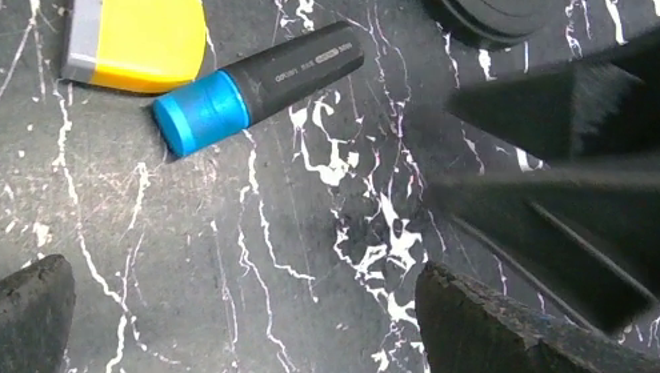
How much extra depth does the spot at [454, 36] have over the spot at [302, 176], in millimeters?
=> 62mm
How much extra depth does the spot at [527, 56] have over the spot at [362, 68], in millimeters?
=> 66mm
How much extra depth does the spot at [154, 197] have over the spot at [551, 353], in millimeters?
=> 139mm
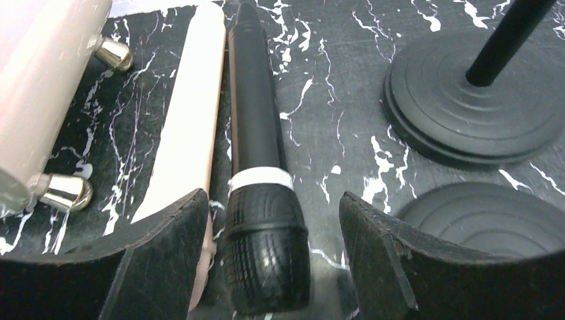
How much extra depth does the spot at [130, 117] have over the spot at [315, 177], in millimeters?
=> 42mm
